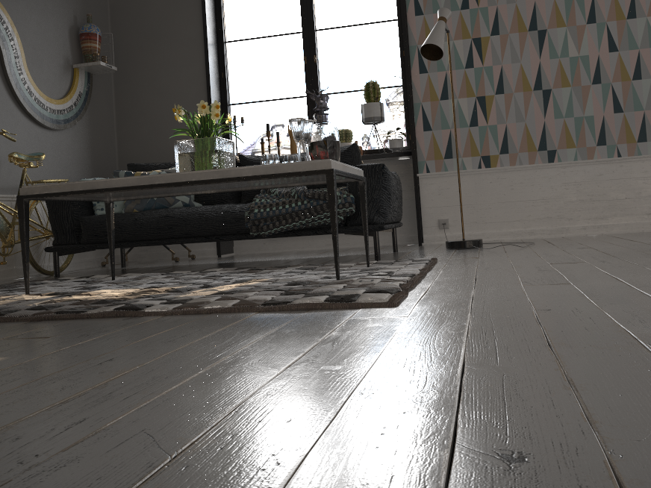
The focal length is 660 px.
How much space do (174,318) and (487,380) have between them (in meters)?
1.23

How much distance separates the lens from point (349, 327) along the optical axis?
1608mm

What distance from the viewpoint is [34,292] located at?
318 cm

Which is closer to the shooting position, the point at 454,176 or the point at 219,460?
the point at 219,460

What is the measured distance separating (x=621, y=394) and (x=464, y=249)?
3.62 metres

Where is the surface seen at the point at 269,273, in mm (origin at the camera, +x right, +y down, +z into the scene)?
(-279, 146, 3356)

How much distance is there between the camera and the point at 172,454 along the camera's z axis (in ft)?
2.63

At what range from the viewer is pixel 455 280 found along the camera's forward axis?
2499mm

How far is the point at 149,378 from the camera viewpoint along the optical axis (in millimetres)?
1219

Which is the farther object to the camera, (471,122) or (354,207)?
(471,122)

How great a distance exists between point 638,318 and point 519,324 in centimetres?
26

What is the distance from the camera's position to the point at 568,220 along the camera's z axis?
17.1 feet

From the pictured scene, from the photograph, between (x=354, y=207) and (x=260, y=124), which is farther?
(x=260, y=124)

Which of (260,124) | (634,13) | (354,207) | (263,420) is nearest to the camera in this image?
(263,420)

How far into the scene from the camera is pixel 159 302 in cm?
229

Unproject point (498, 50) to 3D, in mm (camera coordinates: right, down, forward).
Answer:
(1417, -1586, 5276)

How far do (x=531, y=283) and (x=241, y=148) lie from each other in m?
37.1

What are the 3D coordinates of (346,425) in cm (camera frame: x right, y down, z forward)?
(3, 23, 85)

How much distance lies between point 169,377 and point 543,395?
648mm

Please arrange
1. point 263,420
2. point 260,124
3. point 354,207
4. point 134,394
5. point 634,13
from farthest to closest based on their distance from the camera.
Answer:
point 260,124
point 634,13
point 354,207
point 134,394
point 263,420

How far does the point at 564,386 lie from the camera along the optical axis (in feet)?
3.18

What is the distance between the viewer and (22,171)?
182 inches

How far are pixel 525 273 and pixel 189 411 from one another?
1.90m
